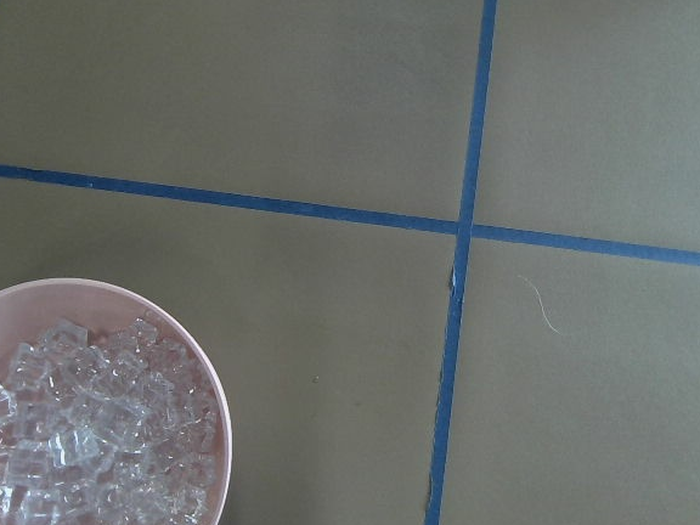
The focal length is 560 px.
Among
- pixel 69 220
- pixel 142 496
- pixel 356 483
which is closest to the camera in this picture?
pixel 142 496

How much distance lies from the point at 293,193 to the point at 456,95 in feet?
0.489

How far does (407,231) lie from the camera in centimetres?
42.8

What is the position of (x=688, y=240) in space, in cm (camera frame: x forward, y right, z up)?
(42.6, 25.4, 1.7)

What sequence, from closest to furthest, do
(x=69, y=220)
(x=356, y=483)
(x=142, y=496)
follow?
1. (x=142, y=496)
2. (x=356, y=483)
3. (x=69, y=220)

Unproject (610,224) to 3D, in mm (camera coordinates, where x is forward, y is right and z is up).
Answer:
(428, 197, 29)

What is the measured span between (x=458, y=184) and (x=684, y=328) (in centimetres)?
19.7

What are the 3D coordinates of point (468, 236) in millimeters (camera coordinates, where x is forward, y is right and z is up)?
(427, 90, 20)

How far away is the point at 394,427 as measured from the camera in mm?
408

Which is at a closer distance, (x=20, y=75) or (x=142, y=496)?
(x=142, y=496)

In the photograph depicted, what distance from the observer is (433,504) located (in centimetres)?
40.1

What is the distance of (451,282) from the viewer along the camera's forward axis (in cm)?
42.2

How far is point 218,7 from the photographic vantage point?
45.4cm

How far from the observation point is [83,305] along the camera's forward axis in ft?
1.187

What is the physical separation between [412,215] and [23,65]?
33.5cm

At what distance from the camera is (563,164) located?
43.4 cm

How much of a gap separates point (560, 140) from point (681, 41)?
5.02 inches

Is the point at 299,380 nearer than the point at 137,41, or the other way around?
the point at 299,380

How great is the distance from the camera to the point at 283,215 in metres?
0.430

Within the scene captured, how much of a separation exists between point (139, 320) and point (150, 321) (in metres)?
0.011

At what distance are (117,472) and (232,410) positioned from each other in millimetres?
86

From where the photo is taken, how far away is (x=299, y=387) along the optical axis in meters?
0.412
